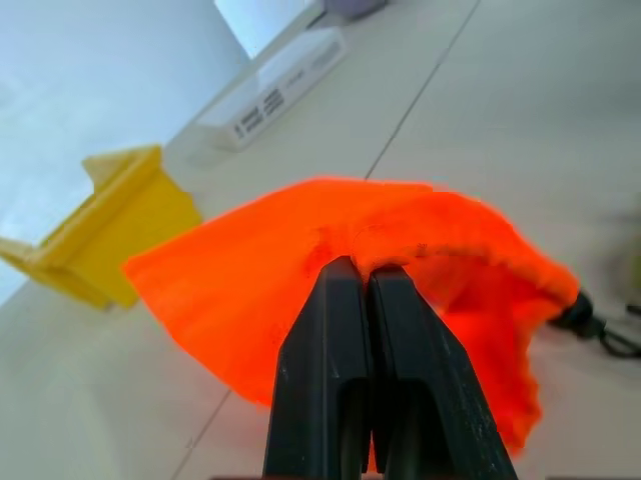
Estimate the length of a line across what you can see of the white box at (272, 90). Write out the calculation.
Physical span ~ 19.7 cm
Edges: (214, 139), (340, 34)
Span in the image = sqrt((340 - 214)**2 + (139 - 34)**2) = 164 px
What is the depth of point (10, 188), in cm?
63.6
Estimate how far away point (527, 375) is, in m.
0.126
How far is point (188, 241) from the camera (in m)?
0.204
